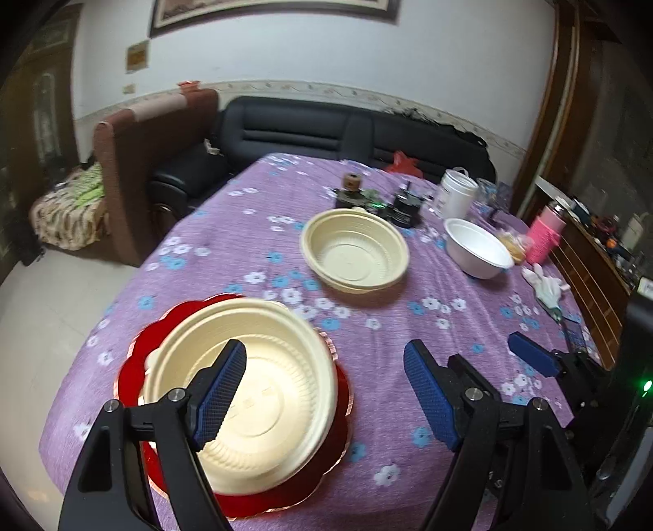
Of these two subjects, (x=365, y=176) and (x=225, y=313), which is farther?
(x=365, y=176)

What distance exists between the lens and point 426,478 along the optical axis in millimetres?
167

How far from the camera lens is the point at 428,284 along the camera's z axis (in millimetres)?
364

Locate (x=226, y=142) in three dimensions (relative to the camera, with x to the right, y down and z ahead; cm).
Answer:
(-62.3, -83.1, 133.5)

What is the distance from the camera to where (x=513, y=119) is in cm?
119.3

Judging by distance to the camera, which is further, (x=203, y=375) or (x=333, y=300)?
(x=333, y=300)

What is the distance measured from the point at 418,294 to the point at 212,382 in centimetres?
31.9

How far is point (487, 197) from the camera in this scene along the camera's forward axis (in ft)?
3.385

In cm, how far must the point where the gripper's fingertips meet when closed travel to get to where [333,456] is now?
10.1

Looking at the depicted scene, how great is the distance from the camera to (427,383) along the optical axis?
0.288 ft

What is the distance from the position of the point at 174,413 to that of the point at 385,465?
0.203 metres

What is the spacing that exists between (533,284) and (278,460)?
0.556 meters

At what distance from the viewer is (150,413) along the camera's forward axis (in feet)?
0.207

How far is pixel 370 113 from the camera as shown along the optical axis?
1300mm

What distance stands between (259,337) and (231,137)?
5.075 feet

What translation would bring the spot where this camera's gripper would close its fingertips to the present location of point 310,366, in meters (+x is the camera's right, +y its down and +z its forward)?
(-0.010, 0.030, 0.039)

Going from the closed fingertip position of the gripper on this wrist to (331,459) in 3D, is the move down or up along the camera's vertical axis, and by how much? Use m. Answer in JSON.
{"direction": "down", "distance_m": 0.100}

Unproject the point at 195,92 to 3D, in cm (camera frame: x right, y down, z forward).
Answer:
(-84.1, -117.6, 113.5)

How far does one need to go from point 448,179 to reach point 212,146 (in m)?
1.470

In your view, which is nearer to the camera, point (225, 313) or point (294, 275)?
point (225, 313)

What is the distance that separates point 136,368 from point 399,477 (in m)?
0.261

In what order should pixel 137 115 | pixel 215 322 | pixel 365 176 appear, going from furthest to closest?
pixel 137 115, pixel 365 176, pixel 215 322

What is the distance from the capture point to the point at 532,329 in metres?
0.327

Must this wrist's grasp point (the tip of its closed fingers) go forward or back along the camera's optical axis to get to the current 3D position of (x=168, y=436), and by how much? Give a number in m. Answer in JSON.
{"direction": "back", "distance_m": 0.077}

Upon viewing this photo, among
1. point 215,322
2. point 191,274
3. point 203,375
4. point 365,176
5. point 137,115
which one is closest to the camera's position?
point 203,375

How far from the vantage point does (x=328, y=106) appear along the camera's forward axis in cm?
129.1

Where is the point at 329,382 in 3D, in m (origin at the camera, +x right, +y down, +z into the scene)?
(0.002, 0.067, 0.148)
